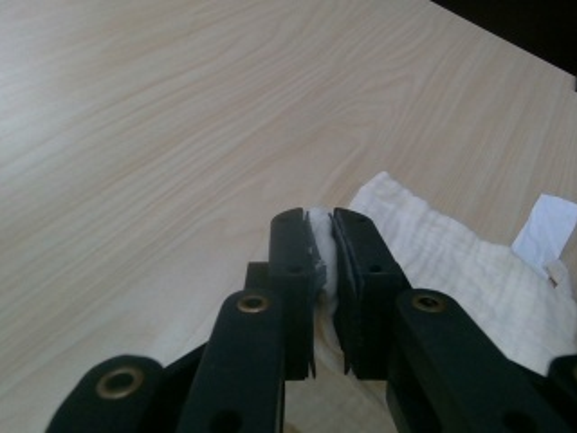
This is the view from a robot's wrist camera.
**Please report the distance between the lens and point (x=54, y=293). (in cm)**
17.7

**From this vantage point, how far off is point (x=556, y=100), in cm?**
40.9

**Guess how far point (x=47, y=291) is from the lens. (in cm)**
17.7

